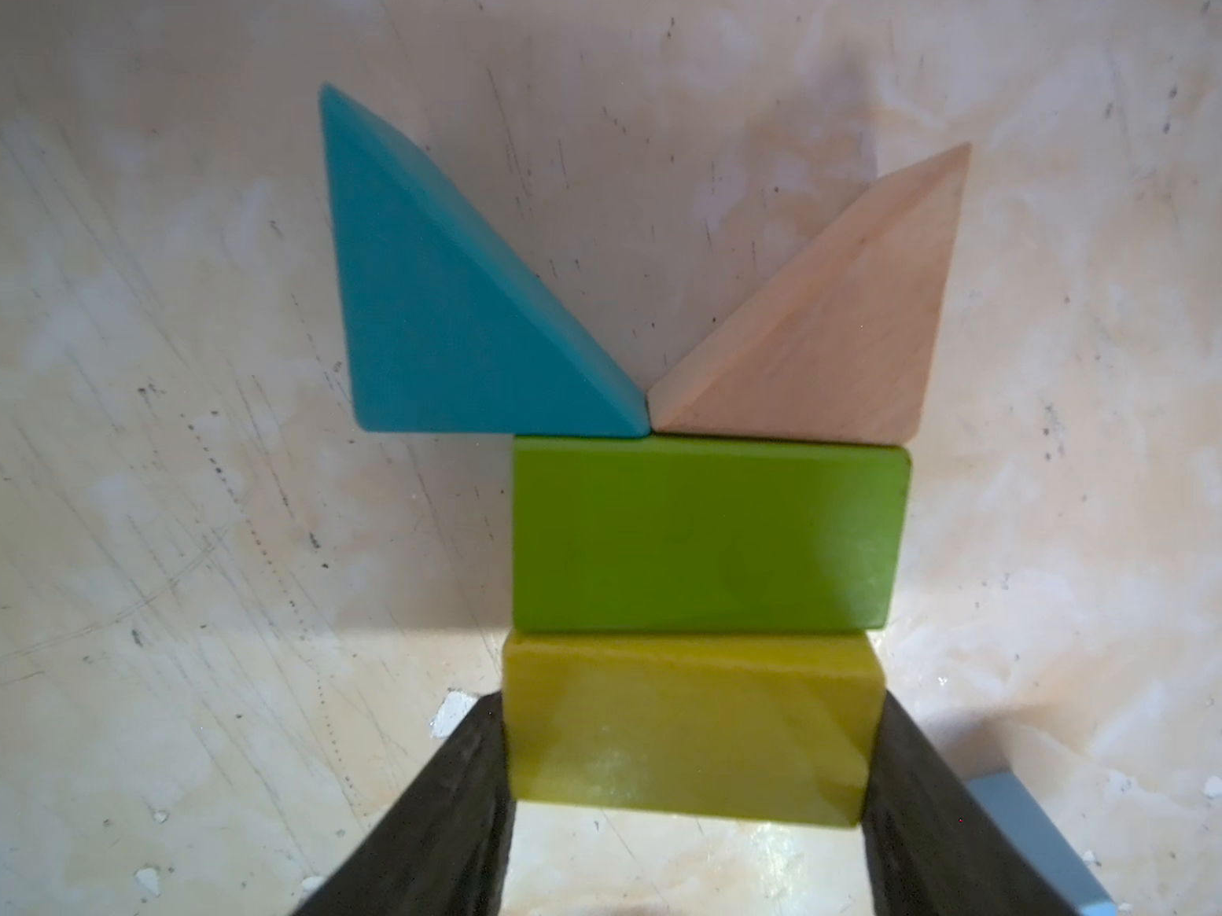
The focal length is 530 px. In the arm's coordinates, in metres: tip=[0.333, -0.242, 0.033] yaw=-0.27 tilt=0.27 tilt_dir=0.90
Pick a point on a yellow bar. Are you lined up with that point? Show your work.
Yellow bar: at (690, 682)
Where the gripper would land: (674, 722)
Offset right in the image ≈ 0.001 m
Offset up in the image ≈ 0.018 m
Image right, in the arm's axes = (cos(yaw), sin(yaw)) = (cos(-0.27), sin(-0.27)) = (0.964, -0.267)
Image up, in the arm's axes = (-sin(yaw), cos(yaw)) = (0.267, 0.964)
Move = offset right × image right + offset up × image up = 0.001 × (0.964, -0.267) + 0.018 × (0.267, 0.964) = (0.006, 0.017) m
Target = tip + move = (0.333, -0.242) + (0.006, 0.017) = (0.339, -0.225) m
Length of the move = √(0.006² + 0.017²) = 0.018 m
Lined up (within 0.02 m)? 0.018 < 0.02, so yes
